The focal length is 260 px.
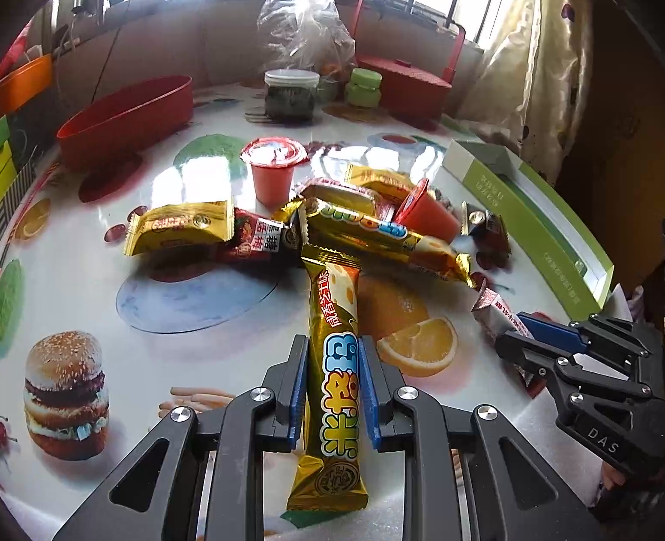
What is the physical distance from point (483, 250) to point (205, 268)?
0.22m

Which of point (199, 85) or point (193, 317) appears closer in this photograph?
point (193, 317)

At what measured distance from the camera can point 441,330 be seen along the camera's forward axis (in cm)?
15.2

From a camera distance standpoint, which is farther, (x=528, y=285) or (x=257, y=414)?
(x=528, y=285)

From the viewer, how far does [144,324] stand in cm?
12.1

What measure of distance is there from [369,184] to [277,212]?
0.08 meters

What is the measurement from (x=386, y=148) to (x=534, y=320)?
0.24 m

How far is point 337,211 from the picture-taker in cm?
16.4

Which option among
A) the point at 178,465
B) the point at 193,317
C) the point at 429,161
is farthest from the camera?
the point at 429,161

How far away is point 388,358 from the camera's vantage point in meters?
0.14

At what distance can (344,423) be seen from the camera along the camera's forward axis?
89 mm

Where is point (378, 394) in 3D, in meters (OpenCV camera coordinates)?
(0.015, 0.040, 0.078)

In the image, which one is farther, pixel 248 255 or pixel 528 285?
pixel 528 285

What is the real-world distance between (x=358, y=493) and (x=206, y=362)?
3.74 inches

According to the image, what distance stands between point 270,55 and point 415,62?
1.369 feet

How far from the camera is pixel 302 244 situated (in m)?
0.15

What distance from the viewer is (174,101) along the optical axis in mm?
224

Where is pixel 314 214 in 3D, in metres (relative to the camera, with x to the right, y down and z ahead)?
(-0.011, -0.035, 0.163)

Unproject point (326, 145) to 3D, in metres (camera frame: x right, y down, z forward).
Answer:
(-0.006, -0.135, 0.263)

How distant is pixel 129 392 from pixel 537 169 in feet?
2.96

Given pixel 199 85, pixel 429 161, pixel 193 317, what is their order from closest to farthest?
pixel 193 317
pixel 429 161
pixel 199 85

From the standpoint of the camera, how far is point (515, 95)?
52.3cm

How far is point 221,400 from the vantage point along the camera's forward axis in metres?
0.11
